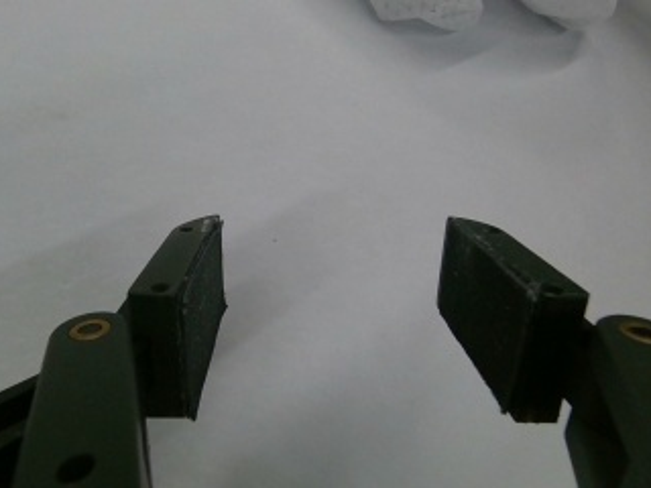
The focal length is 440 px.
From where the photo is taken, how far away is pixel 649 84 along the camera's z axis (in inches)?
11.50

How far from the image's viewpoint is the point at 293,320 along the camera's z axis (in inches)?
5.54

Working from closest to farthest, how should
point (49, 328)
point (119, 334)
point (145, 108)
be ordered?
point (119, 334)
point (49, 328)
point (145, 108)

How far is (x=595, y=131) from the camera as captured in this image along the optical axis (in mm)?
248

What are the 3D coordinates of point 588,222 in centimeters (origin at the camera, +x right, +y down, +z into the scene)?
(12.2, -1.0, 21.5)

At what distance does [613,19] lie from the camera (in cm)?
30.7

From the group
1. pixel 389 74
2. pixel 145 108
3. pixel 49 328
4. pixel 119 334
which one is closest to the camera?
pixel 119 334

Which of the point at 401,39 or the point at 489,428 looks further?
the point at 401,39

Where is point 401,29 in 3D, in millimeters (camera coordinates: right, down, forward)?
(37, -106, 221)

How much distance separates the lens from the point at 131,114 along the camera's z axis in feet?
0.482

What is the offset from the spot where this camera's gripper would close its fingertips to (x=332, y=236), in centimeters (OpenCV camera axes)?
(0.2, -0.5, 4.6)

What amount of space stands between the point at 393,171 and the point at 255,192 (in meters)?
0.060

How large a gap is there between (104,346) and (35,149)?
0.099 metres

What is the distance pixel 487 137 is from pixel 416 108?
3.8 centimetres

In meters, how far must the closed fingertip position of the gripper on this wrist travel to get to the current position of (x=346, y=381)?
0.050

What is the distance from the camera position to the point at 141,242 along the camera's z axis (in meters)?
0.131

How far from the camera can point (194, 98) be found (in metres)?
0.159

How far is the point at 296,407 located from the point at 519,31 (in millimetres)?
245

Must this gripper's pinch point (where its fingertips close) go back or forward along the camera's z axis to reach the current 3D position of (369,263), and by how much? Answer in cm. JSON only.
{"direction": "forward", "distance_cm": 4.7}

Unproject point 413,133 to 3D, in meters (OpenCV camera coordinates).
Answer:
(0.038, -0.048, 0.195)

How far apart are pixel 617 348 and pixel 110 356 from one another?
0.242 feet

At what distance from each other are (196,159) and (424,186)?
9.2 centimetres

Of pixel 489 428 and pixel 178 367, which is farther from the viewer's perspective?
pixel 489 428

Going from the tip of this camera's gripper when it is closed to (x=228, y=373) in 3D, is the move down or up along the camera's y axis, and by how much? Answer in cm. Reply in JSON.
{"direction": "down", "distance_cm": 3.6}

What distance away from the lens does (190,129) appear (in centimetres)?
15.4

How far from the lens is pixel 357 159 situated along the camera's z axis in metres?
0.177

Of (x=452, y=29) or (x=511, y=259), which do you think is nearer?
(x=511, y=259)
